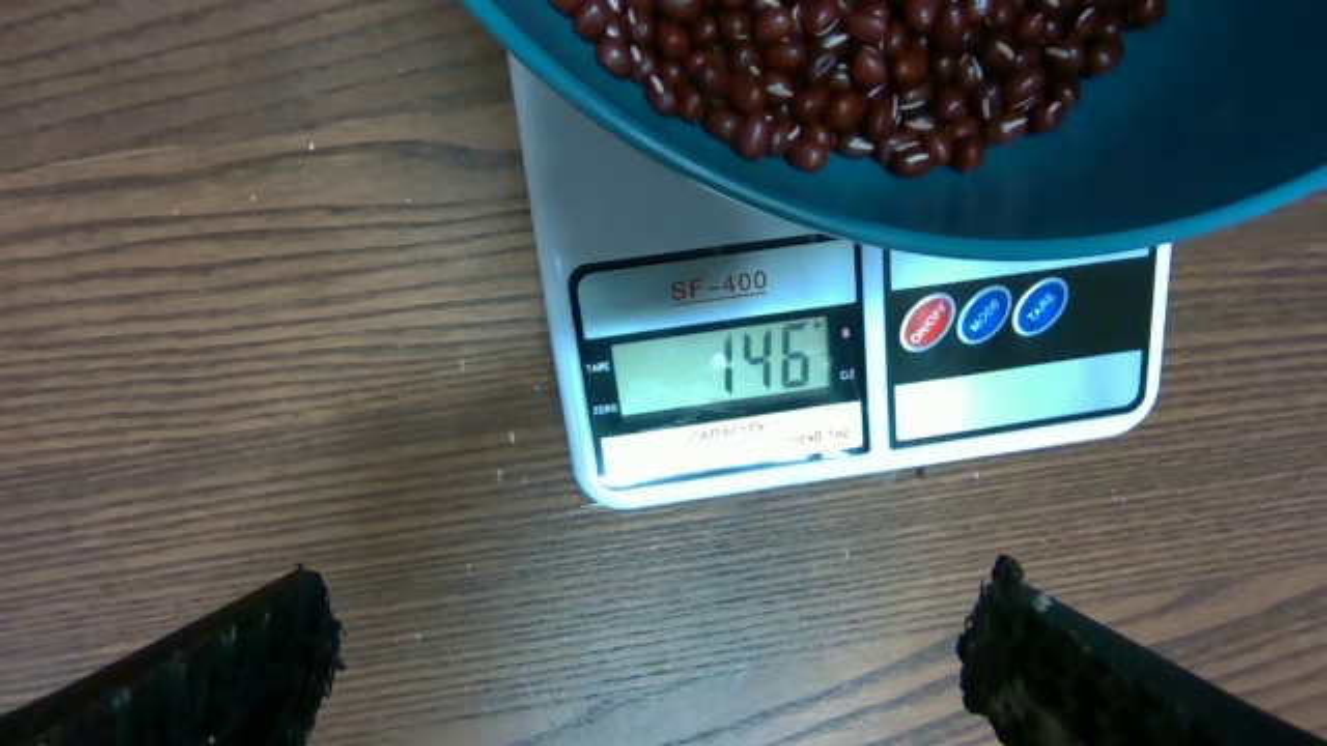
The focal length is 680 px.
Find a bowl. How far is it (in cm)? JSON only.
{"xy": [1187, 148], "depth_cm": 10.0}
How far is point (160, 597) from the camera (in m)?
0.178
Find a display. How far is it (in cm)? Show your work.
Pixel: (757, 361)
Opposite edges: (617, 380), (828, 352)
Size in the image = √((828 − 617)² + (380 − 352)²) = 213 px
True size ≈ 5.2 cm
Depth = focal length × true size ÷ size in the image = 680 × 5.2 ÷ 213 = 16.6 cm
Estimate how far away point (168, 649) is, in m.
0.069
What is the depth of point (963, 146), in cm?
12.6
